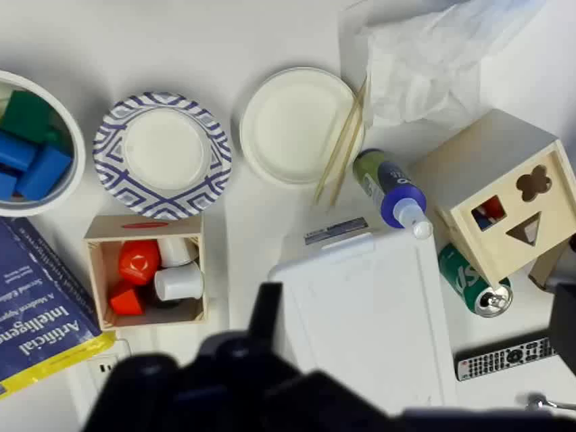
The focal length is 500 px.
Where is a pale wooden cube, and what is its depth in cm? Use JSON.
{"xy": [491, 165], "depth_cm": 56.7}
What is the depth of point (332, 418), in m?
0.086
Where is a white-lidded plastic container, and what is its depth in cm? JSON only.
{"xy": [360, 318], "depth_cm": 65.6}
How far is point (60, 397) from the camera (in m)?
0.751
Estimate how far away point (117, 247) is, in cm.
63.7
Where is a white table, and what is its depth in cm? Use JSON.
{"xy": [176, 41], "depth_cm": 55.1}
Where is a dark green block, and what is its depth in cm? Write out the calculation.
Position in the image: (24, 116)
Endpoints: (19, 136), (37, 96)
Apparent size = sqrt((37 - 19)^2 + (136 - 96)^2) = 44 px
True size ≈ 4.5 cm
Distance = focal length * true size / apparent size = 500 * 4.5 / 44 = 51.1 cm
